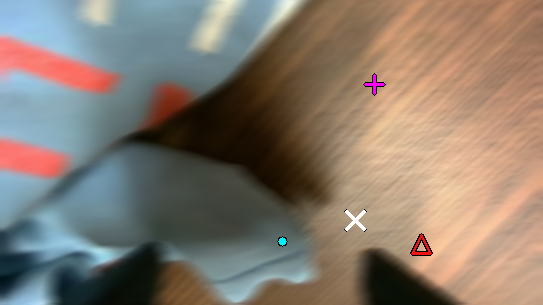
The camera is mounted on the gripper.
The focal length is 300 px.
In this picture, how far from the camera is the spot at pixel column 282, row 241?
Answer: The spot at pixel column 282, row 241 sits about 97 millimetres away.
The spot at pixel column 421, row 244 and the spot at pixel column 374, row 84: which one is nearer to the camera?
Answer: The spot at pixel column 374, row 84 is nearer the lens.
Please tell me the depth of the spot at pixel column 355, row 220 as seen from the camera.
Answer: Its depth is about 116 millimetres.
